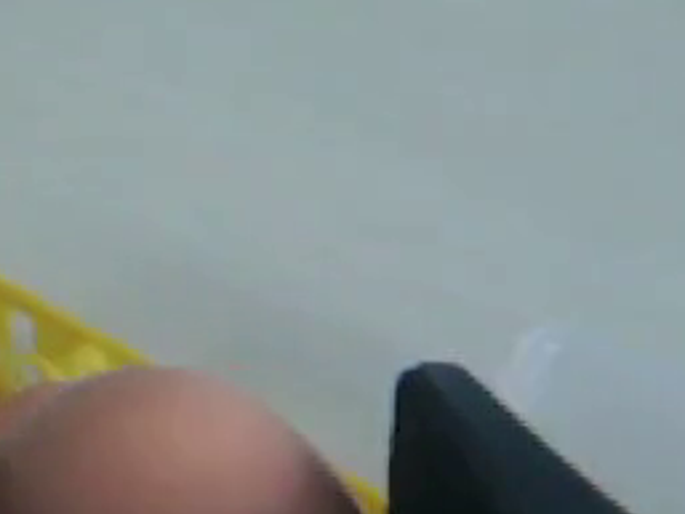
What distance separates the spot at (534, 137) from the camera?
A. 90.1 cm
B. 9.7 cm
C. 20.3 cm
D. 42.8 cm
D
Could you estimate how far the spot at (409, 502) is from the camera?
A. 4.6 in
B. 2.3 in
A
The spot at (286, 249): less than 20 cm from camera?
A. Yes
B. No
B
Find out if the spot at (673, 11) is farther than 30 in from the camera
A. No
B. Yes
A
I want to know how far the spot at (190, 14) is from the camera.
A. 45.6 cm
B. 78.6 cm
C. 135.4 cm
A
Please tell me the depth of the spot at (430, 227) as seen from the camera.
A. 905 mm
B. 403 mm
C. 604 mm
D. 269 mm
B
